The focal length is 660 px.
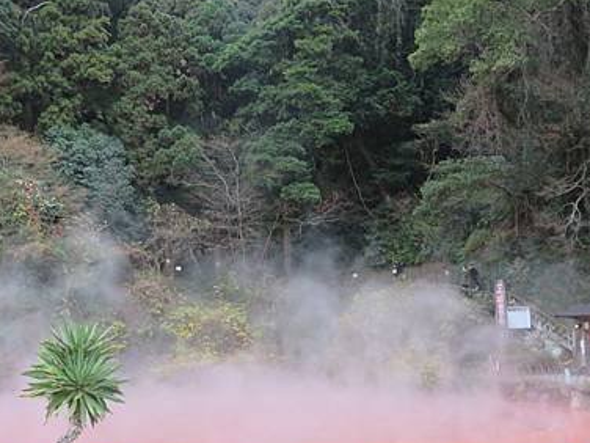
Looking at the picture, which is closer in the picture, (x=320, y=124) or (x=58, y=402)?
(x=58, y=402)

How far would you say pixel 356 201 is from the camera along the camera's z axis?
23.3m

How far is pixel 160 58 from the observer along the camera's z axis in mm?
22024

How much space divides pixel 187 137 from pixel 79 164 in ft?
10.7

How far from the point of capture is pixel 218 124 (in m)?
22.8

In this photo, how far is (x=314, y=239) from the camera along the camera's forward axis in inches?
861

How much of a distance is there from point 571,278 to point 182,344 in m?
10.1

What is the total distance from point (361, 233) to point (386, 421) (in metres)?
11.5

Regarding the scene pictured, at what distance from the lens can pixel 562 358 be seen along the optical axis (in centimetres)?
1562

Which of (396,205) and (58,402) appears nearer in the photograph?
(58,402)

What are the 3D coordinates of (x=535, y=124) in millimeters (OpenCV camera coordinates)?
(6257, -2505, 16976)

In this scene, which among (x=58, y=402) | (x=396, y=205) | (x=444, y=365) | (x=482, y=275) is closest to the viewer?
(x=58, y=402)

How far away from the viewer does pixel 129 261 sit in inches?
697

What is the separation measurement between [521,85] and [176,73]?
36.9 feet

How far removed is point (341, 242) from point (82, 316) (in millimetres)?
9445

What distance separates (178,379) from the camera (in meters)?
15.0

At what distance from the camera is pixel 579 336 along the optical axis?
1519cm

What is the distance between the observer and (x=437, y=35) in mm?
16015

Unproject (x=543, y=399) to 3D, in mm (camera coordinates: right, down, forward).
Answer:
(5203, 3726, 13522)

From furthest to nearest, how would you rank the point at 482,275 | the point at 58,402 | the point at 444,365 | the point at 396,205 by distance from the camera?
the point at 396,205, the point at 482,275, the point at 444,365, the point at 58,402

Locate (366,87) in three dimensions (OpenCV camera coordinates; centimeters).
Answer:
(239, -446, 2210)

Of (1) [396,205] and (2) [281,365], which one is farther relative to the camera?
(1) [396,205]

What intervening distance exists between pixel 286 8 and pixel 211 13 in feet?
13.3
